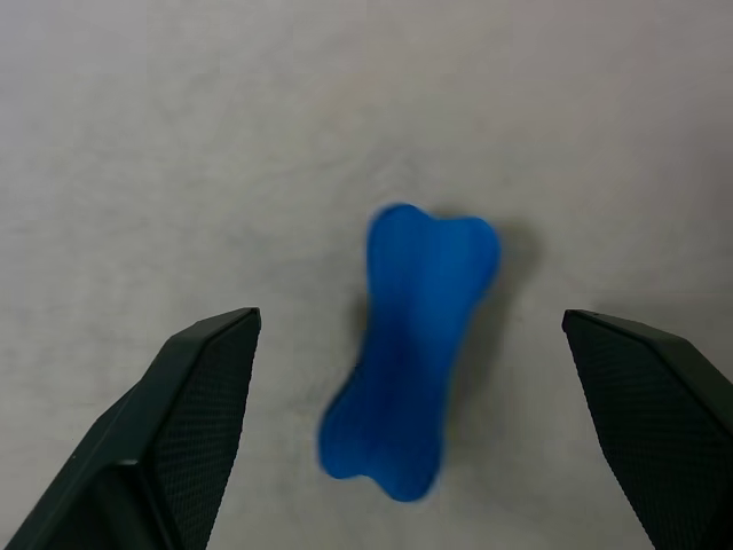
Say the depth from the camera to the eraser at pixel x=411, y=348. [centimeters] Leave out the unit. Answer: 11.0
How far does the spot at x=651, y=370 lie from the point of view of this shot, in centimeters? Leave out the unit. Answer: 7.2
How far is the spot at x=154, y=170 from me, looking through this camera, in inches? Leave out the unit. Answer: 5.9
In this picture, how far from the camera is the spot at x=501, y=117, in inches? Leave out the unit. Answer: 5.1
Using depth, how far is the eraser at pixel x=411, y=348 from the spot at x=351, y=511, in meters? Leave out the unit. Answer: 0.043
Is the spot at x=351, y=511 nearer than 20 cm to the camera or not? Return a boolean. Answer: true
